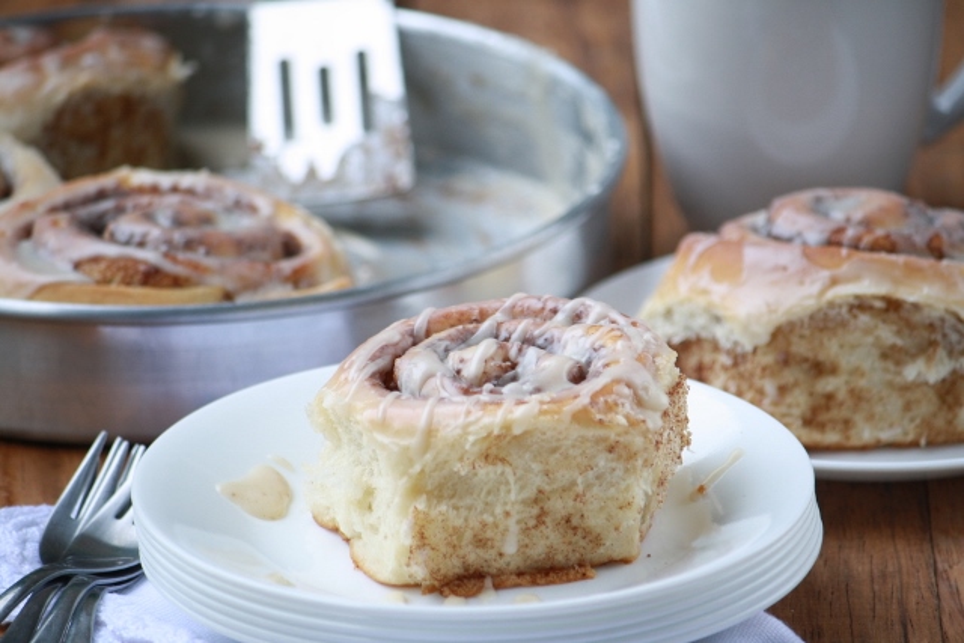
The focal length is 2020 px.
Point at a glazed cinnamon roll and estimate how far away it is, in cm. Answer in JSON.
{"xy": [499, 443], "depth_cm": 44.5}
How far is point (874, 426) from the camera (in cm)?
54.6
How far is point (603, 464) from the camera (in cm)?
45.3
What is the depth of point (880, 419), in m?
0.55
